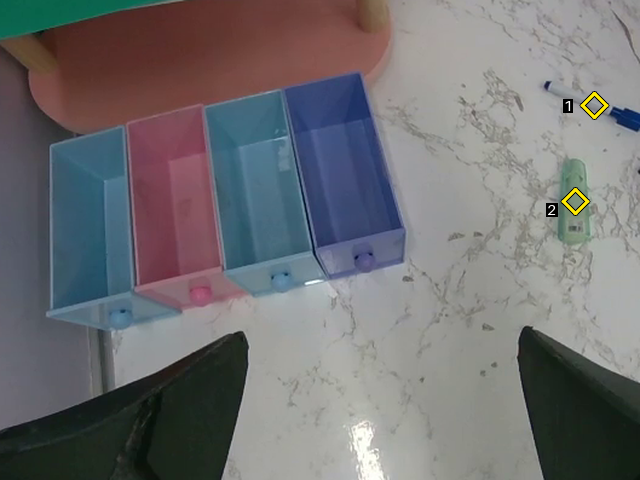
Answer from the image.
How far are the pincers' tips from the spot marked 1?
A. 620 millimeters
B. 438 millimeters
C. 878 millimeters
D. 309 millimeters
B. 438 millimeters

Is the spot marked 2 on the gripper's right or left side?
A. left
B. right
B. right

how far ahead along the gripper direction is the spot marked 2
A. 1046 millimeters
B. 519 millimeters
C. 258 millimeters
C. 258 millimeters

